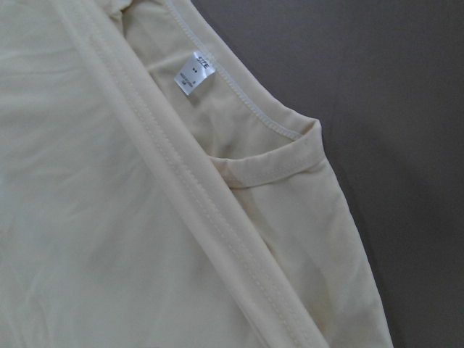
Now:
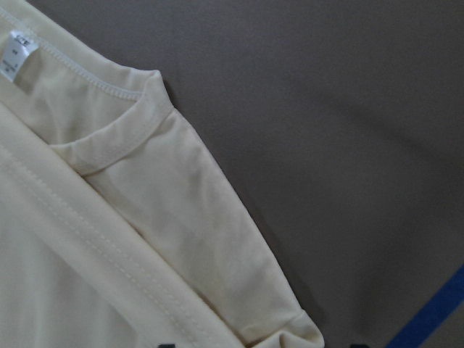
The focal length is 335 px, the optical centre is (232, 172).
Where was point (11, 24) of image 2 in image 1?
[194, 45]
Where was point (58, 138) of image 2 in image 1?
[213, 149]
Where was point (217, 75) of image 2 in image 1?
[370, 137]
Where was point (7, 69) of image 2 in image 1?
[184, 83]
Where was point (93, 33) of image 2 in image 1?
[268, 73]
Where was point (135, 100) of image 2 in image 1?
[290, 138]
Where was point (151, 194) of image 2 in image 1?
[286, 220]
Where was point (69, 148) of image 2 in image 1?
[225, 163]
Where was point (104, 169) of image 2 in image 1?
[249, 187]
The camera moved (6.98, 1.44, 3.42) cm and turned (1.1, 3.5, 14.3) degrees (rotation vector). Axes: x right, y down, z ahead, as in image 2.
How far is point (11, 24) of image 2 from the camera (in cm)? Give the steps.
In image 1: (194, 45)
Lens distortion: small
Corrected for the turn = (194, 45) rotated by (-1.1, -3.5, -14.3) degrees = (144, 67)
Shift in x = 144 - 11 = 133 px
Pixels from centre = 144 - 232 = -88 px
Depth = (focal length * move right - pixels from centre * move ahead) / shift = (335 * 6.98 - (-88) * 3.42) / 133 = (2338.3 - (-300.96)) / 133 = 2639.26 / 133 = 19.8 cm
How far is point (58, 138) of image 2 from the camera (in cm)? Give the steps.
In image 1: (213, 149)
Lens distortion: small
Corrected for the turn = (213, 149) rotated by (-1.1, -3.5, -14.3) degrees = (188, 163)
Shift in x = 188 - 58 = 130 px
Pixels from centre = 188 - 232 = -44 px
Depth = (focal length * move right - pixels from centre * move ahead) / shift = (335 * 6.98 - (-44) * 3.42) / 130 = (2338.3 - (-150.48)) / 130 = 2488.78 / 130 = 19.1 cm
